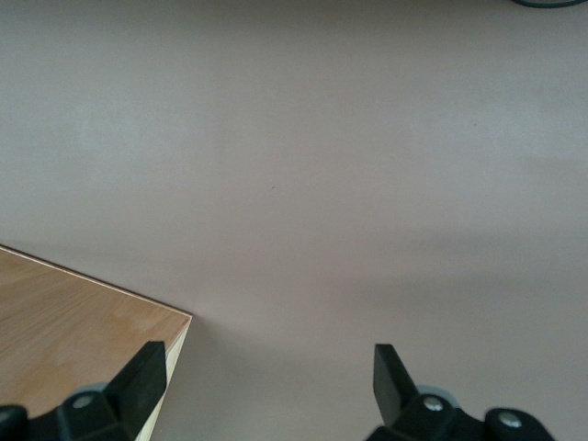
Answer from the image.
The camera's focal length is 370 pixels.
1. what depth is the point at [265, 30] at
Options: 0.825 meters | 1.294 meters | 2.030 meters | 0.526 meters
0.526 meters
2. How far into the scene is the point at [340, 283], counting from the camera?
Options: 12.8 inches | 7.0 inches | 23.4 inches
23.4 inches
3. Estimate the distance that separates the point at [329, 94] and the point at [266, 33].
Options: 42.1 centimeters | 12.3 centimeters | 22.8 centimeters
12.3 centimeters
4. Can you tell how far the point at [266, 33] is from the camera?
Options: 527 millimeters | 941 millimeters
527 millimeters
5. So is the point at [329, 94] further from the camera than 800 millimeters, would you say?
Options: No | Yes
No
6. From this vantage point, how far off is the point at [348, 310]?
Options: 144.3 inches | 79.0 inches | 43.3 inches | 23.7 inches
23.7 inches
